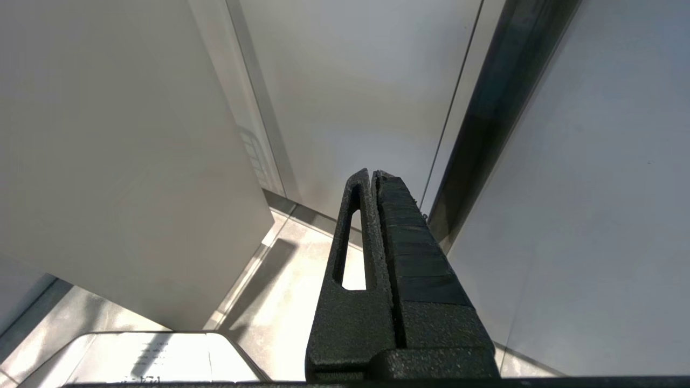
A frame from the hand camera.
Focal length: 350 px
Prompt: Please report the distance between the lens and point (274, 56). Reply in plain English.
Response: The camera is 47 cm from point (274, 56).

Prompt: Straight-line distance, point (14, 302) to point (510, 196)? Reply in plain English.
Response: Roughly 97 cm in a straight line.

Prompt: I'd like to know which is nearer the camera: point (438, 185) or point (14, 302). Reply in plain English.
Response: It looks like point (438, 185) is nearer.

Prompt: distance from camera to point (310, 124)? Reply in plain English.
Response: About 55 cm from the camera.

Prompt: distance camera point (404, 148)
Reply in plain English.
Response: 48 cm, roughly.

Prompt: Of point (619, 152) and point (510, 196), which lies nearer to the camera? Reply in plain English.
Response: Point (619, 152), I think.

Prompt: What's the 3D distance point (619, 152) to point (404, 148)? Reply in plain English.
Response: 27 cm or so.

